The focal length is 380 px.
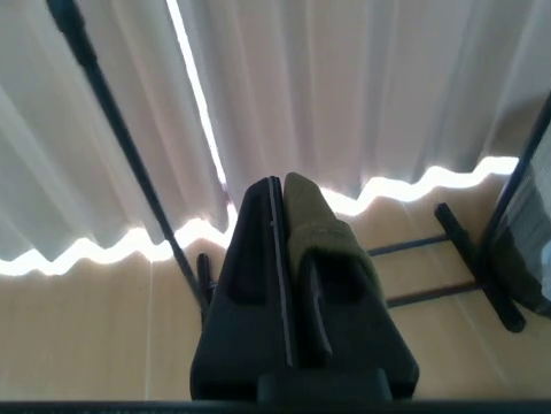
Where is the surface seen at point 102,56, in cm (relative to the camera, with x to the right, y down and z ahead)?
(-34.0, -29.5, 71.1)

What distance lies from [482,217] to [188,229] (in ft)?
2.841

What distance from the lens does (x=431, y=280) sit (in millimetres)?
1030

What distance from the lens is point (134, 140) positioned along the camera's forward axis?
33.96 inches

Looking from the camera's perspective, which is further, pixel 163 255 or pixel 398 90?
pixel 163 255

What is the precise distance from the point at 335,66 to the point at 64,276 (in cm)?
101.7

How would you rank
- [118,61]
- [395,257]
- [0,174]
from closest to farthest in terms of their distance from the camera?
1. [118,61]
2. [0,174]
3. [395,257]

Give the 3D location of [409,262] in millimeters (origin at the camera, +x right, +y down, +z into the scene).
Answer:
(373, 157, 1070)

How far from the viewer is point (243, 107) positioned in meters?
0.850

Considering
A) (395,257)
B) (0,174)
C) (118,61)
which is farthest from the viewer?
(395,257)

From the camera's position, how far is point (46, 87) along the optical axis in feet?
2.441

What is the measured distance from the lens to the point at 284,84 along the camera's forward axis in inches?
32.62

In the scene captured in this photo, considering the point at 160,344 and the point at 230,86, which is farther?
the point at 160,344

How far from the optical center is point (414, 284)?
3.362 ft

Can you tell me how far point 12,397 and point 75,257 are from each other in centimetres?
41.6

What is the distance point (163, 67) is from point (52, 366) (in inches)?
32.86

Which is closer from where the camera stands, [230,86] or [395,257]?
[230,86]

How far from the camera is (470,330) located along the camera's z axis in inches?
36.88

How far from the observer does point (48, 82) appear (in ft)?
2.418

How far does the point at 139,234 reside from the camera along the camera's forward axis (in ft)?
3.704

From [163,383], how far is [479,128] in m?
1.043

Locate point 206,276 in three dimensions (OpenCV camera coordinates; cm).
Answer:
(-20.2, 20.1, 106.8)

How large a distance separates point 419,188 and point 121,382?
3.280 feet
